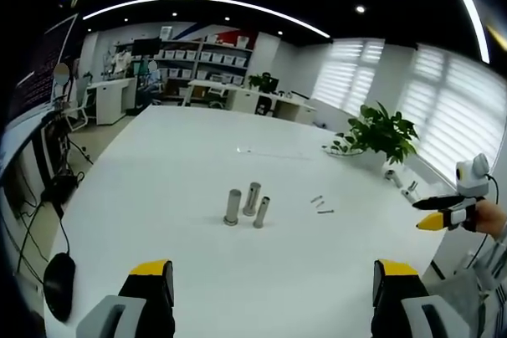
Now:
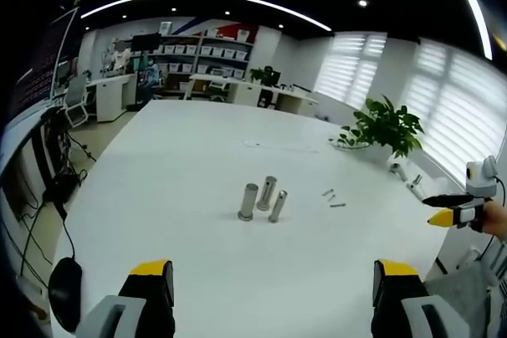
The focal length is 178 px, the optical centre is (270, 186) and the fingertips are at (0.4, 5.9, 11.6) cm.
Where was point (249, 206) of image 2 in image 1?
[233, 211]
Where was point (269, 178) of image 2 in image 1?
[253, 184]
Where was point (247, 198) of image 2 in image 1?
[231, 203]
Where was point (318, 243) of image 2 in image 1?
[303, 248]
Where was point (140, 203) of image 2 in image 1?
[134, 206]
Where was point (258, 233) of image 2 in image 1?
[244, 237]
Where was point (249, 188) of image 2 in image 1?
[233, 194]
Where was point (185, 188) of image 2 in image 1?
[176, 193]
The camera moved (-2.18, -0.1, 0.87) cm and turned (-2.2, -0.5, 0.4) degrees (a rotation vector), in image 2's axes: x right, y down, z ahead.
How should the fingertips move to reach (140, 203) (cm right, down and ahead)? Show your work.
Same point in image 1: (134, 206)
Lens distortion: too large to triangulate
Depth ≈ 24.9 cm
Right of the camera ≈ -22.8 cm
Down from the camera ≈ 3.1 cm
Offset = (right, down, depth) − fingertips = (-22.8, 3.1, 24.9) − (0.4, 5.9, 11.6) = (-23.2, -2.8, 13.3) cm
Between the fingers? no
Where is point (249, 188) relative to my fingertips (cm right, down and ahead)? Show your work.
Same point in image 1: (233, 194)
Lens distortion: too large to triangulate
Depth ≈ 26.9 cm
Right of the camera = (x − centre x) × depth / focal length = (249 − 270) × 26.9 / 178 = -3.2 cm
Down from the camera = (y − centre y) × depth / focal length = (188 − 186) × 26.9 / 178 = 0.3 cm
Offset = (right, down, depth) − fingertips = (-3.2, 0.3, 26.9) − (0.4, 5.9, 11.6) = (-3.6, -5.6, 15.3) cm
Between the fingers? no
